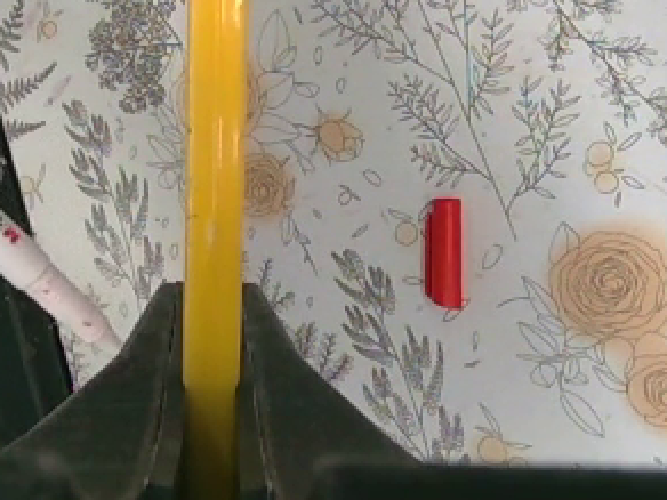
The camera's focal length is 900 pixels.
Q: Estimate how far point (35, 167) lies from point (30, 366) in the physical scene.
Options: 18 centimetres | 9 centimetres
A: 9 centimetres
Q: Camera distance of point (330, 46)?
Options: 36 centimetres | 7 centimetres | 21 centimetres | 12 centimetres
A: 36 centimetres
Q: Report the depth value at point (30, 366).
Options: 23 centimetres | 13 centimetres | 41 centimetres
A: 41 centimetres
Q: Need the camera-distance difference: point (35, 167) minus point (624, 35).
Options: 3 centimetres | 7 centimetres | 14 centimetres | 28 centimetres
A: 7 centimetres
Q: Are the camera and point (604, 418) separated by more than 60 centimetres?
Options: Yes | No
A: No
